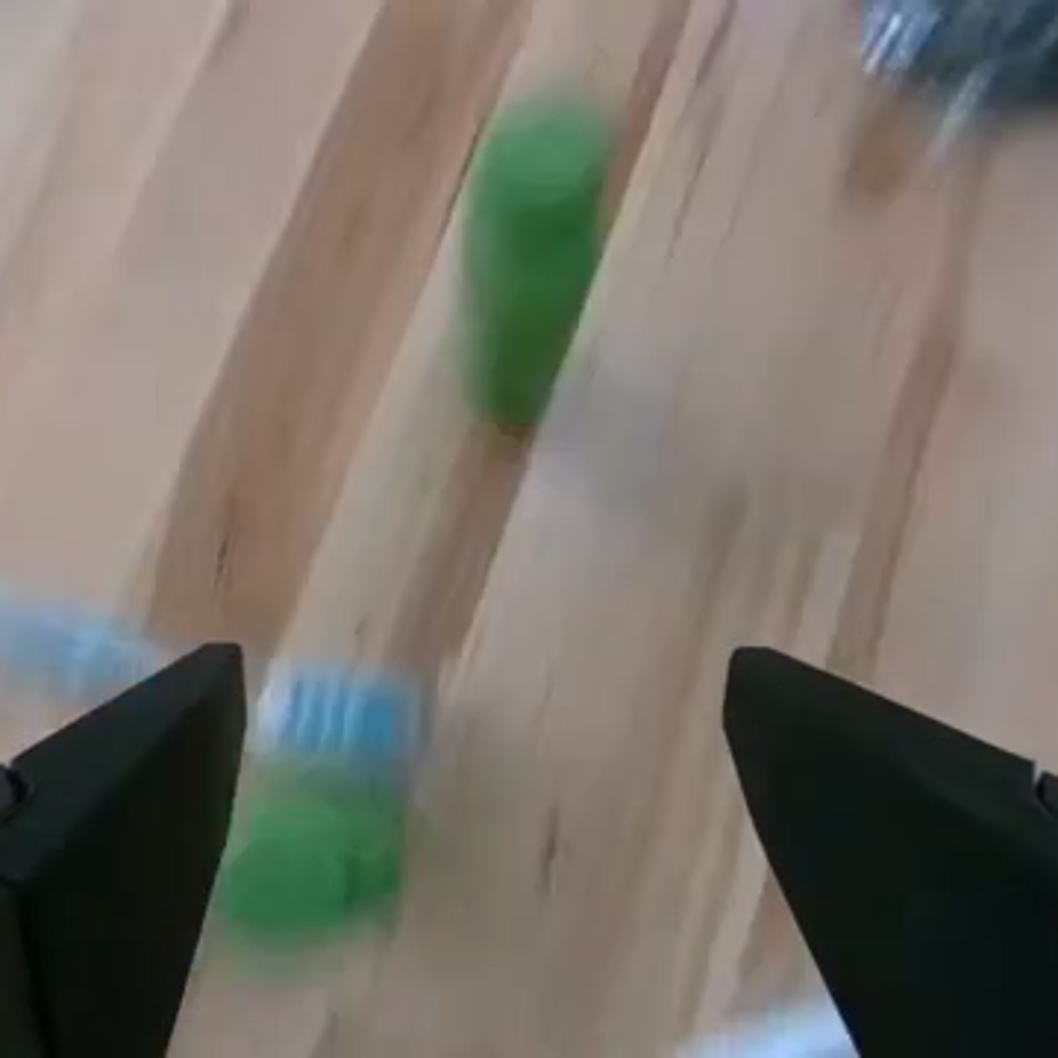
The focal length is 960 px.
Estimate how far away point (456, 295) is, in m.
0.27
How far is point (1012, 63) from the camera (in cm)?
27.0
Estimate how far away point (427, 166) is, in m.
0.28
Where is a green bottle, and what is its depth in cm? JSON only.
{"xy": [539, 177], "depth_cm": 16.6}
